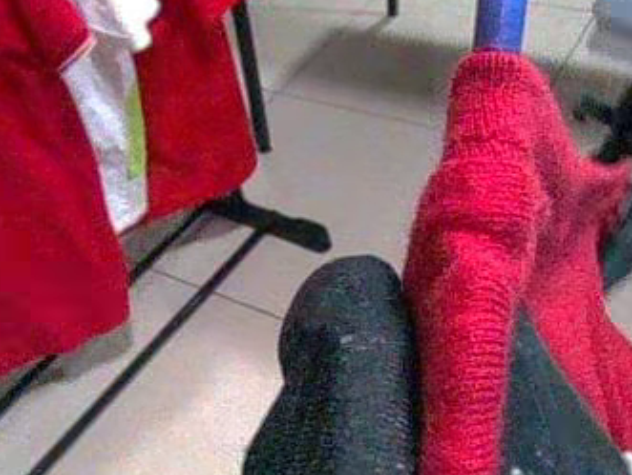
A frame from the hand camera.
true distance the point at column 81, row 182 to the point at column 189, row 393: 38.0 cm
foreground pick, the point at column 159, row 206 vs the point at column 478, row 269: the point at column 478, row 269
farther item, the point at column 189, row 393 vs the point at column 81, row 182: the point at column 189, row 393
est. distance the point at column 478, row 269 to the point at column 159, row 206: 112.6 cm
